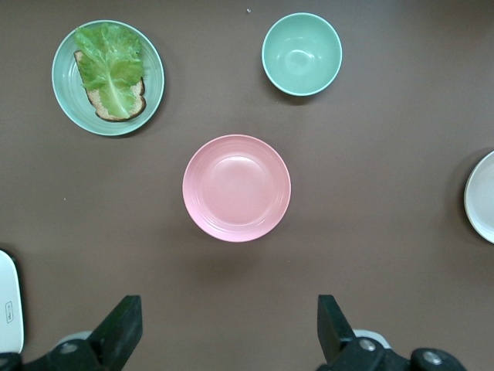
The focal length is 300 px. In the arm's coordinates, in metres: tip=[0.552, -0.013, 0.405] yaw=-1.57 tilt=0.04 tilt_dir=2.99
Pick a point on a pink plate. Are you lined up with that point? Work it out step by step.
Pink plate: pixel (235, 188)
Going straight down, the gripper lands at: (245, 194)
Offset right in the image ≈ -0.019 m
Offset up in the image ≈ 0.010 m
Image right, in the arm's axes = (cos(yaw), sin(yaw)) = (cos(-1.57), sin(-1.57)) = (0.001, -1.000)
Image up, in the arm's axes = (-sin(yaw), cos(yaw)) = (1.000, 0.001)
Move = offset right * image right + offset up * image up = -0.019 * (0.001, -1.000) + 0.010 * (1.000, 0.001) = (0.010, 0.019) m
Goal = tip + move = (0.552, -0.013) + (0.010, 0.019) = (0.562, 0.006) m
Length of the move = sqrt(0.010^2 + 0.019^2) = 0.021 m
Lined up (within 0.02 m)? 0.021 >= 0.02, so no
